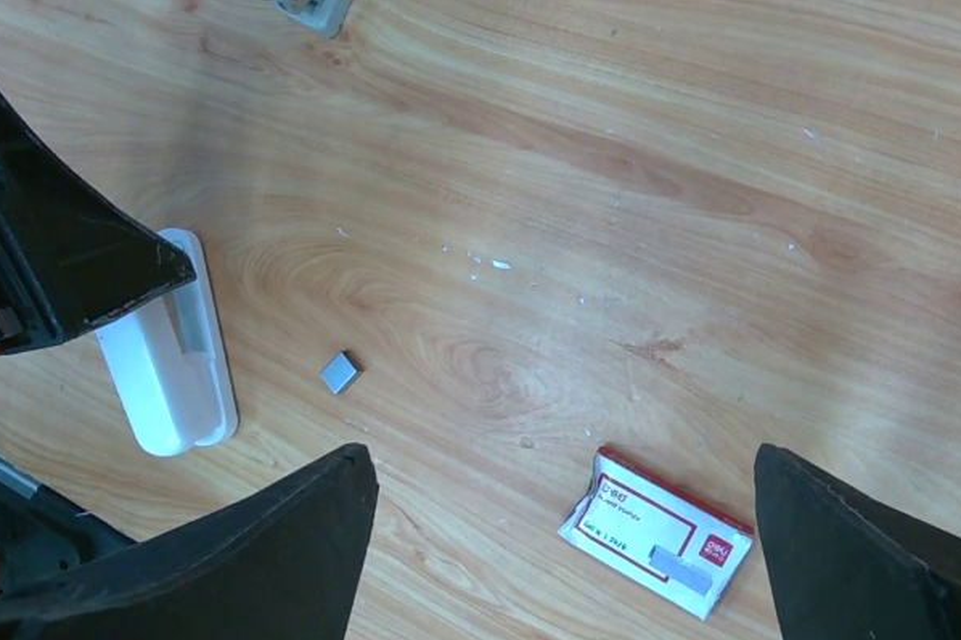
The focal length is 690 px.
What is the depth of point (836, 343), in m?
0.251
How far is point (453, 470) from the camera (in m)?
0.306
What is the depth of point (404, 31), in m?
0.292
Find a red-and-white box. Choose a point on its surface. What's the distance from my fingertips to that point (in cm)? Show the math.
Where the fingertips would meet: pixel (536, 464), depth ≈ 14.9 cm
Red-and-white box: pixel (638, 525), depth ≈ 26.9 cm
Forward = object depth - fingertip depth = 26.9 - 14.9 = 12.0 cm
Right of the fingertips ≈ 3.5 cm
Down from the fingertips ≈ 3.8 cm
Total distance = √(forward² + right² + down²) = √(12.0² + 3.5² + 3.8²) = 13.1 cm
